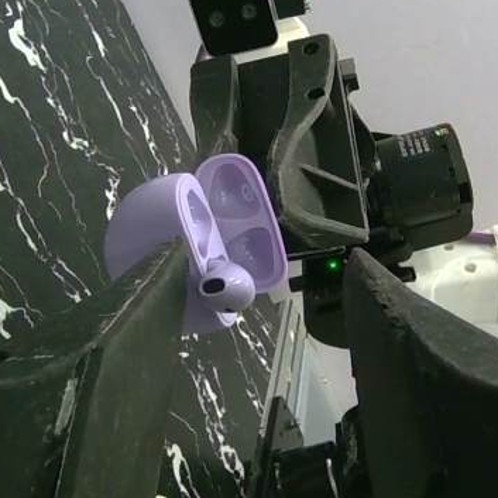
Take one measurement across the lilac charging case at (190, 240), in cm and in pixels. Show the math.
Real span ~ 4.7 cm
Edge pixels: (166, 176), (223, 328)
Apparent span = sqrt((223 - 166)**2 + (328 - 176)**2) = 162 px
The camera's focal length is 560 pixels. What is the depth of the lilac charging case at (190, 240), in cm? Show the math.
Depth = focal length * real span / apparent span = 560 * 4.7 / 162 = 16.2 cm
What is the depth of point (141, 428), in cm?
9.8
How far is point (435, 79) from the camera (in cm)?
65.5
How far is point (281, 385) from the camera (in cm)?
65.6
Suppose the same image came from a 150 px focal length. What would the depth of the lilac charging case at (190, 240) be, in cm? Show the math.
Depth = focal length * real span / apparent span = 150 * 4.7 / 162 = 4.4 cm
